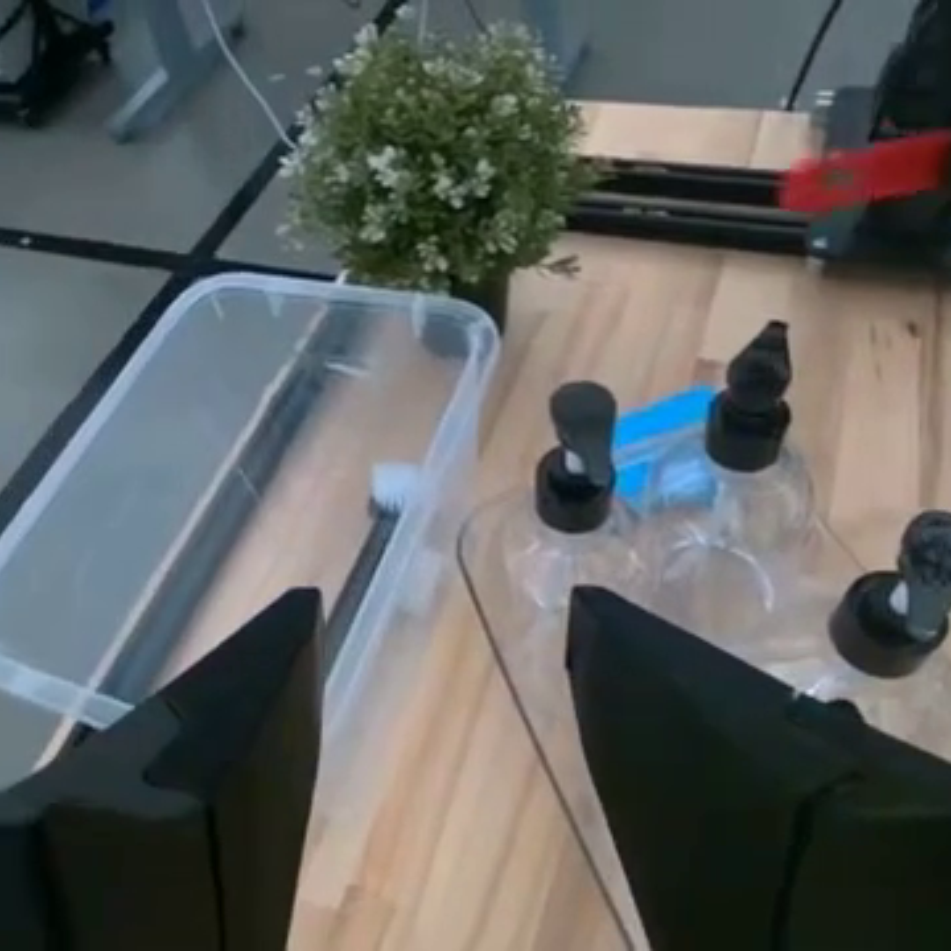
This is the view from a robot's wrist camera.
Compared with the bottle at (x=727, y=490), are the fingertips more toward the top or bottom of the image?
bottom
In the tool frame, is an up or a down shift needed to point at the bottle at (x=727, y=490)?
down
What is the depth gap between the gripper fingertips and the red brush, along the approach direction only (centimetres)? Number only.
23.4
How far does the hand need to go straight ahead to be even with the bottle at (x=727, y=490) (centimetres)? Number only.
23.3
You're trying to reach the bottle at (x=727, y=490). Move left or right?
right
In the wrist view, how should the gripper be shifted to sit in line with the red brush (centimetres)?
right: 17.8, up: 5.8
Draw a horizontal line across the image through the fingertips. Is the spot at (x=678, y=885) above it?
no
